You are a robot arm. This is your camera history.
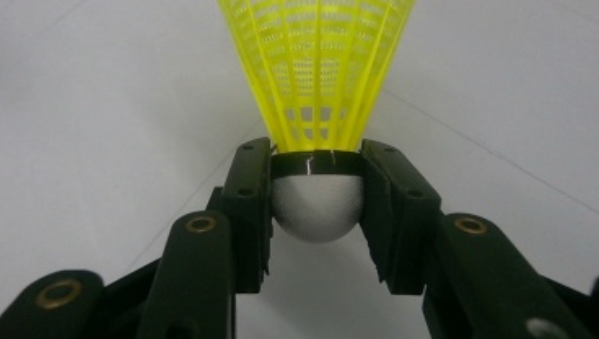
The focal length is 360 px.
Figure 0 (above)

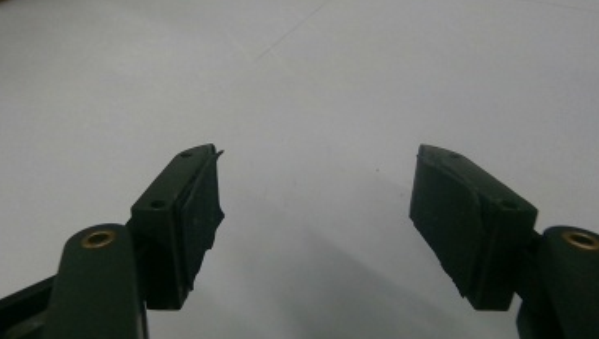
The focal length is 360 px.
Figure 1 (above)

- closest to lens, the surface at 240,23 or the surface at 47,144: the surface at 47,144
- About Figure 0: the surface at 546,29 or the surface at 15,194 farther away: the surface at 546,29
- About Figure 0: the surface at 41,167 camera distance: 14 centimeters
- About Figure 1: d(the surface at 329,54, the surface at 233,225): 12 centimeters
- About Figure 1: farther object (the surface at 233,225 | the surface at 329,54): the surface at 329,54
